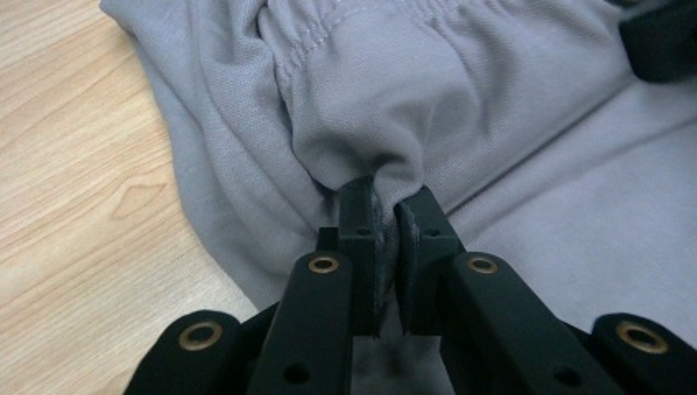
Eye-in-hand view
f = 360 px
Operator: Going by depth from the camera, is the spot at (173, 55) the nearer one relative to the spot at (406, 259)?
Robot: no
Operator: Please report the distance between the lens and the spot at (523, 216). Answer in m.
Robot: I'd estimate 0.099m.
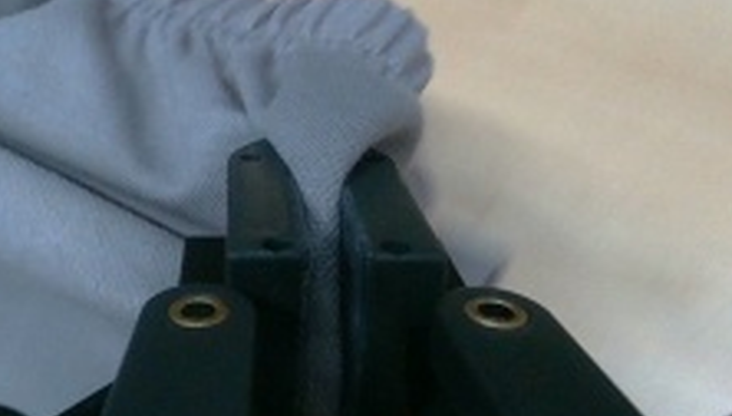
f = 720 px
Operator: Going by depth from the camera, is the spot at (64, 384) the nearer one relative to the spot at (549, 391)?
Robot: no
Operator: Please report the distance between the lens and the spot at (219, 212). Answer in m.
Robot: I'd estimate 0.100m.
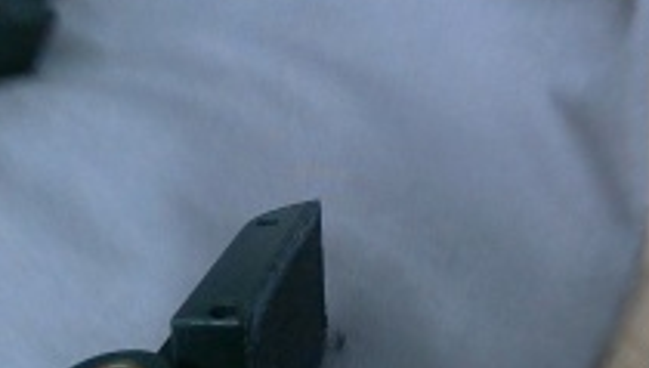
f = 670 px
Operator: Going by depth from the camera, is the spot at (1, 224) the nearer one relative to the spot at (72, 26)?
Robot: yes
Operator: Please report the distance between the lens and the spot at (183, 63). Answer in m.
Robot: I'd estimate 0.154m.
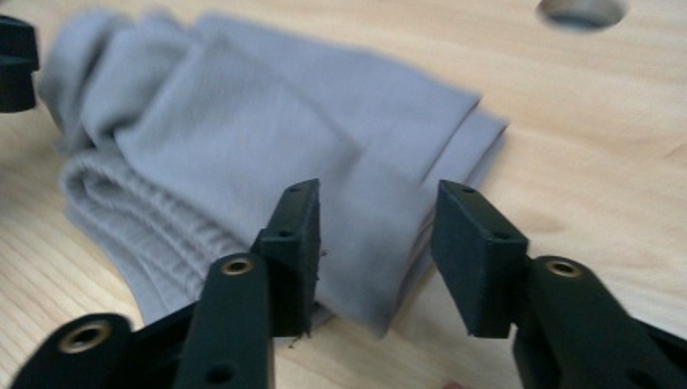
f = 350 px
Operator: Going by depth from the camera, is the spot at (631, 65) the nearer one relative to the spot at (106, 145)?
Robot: no
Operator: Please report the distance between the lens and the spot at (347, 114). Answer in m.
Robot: I'd estimate 0.193m.
